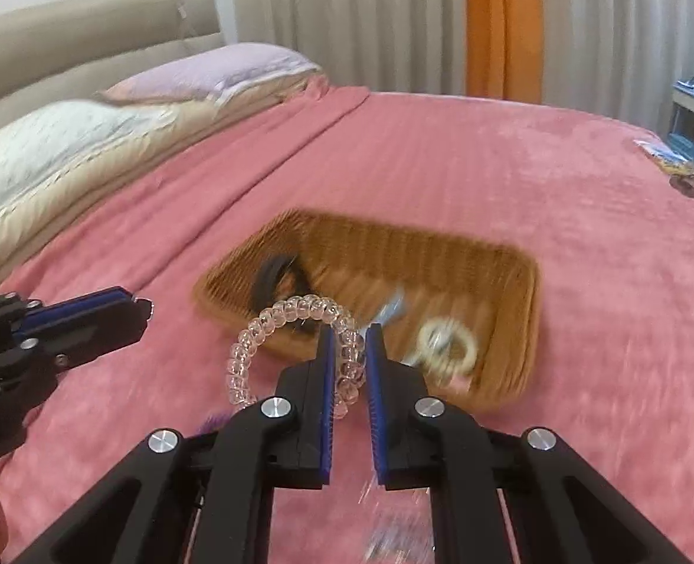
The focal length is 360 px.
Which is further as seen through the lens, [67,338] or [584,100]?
[584,100]

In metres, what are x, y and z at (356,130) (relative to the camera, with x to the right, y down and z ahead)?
(0.023, -0.387, 0.876)

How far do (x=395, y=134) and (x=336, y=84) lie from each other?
4.286ft

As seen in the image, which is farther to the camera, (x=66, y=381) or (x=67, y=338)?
(x=66, y=381)

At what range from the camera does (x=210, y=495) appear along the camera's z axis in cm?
5.6

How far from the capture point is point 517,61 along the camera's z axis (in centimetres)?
148.0

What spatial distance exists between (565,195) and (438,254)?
1.139ft

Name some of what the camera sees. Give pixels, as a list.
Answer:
- clear coiled bracelet (292, 314)

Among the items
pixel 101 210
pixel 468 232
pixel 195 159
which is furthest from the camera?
pixel 195 159

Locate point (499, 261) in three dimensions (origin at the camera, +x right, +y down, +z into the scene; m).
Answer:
(0.149, -0.018, 0.335)

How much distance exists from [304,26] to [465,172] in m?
1.73

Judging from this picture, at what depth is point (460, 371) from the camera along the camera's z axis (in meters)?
0.28

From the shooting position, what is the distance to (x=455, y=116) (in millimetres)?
954

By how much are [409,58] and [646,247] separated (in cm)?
169.6

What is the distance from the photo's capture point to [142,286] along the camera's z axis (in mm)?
413

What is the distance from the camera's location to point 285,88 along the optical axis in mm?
1104

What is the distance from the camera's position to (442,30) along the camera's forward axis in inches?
58.55

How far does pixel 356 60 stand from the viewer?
175.1cm
